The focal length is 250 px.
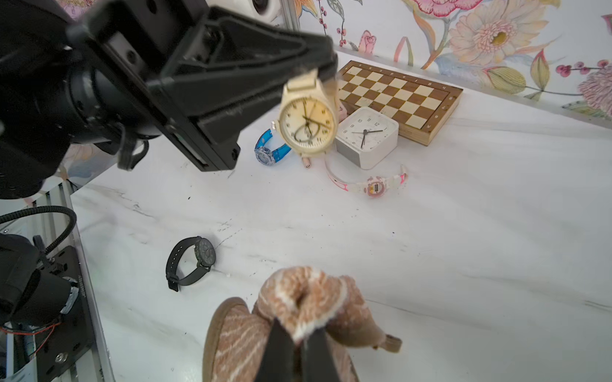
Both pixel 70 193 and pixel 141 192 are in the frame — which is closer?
pixel 141 192

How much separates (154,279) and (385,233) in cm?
35.3

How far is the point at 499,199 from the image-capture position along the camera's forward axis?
1.158 ft

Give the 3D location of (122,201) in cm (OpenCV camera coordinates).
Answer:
(-37.5, 1.9, 48.9)

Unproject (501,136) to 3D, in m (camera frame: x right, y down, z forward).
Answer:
(0.312, -0.083, 0.408)

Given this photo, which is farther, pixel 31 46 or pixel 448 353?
pixel 448 353

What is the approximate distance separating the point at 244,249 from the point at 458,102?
43.7 cm

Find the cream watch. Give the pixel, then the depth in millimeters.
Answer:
(306, 122), 120 millimeters

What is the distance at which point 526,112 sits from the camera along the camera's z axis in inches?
16.75

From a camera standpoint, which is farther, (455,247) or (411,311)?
(455,247)

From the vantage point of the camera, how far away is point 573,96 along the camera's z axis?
1.393 ft

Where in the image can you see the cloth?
(305, 301)

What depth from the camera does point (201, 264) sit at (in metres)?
0.351

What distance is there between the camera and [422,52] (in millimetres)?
553

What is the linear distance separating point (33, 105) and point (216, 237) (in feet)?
0.965

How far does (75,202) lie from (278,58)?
0.640 m

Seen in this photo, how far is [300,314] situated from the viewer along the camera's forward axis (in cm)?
7.8

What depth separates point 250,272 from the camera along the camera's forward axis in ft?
1.184

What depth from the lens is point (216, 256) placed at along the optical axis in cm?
38.3
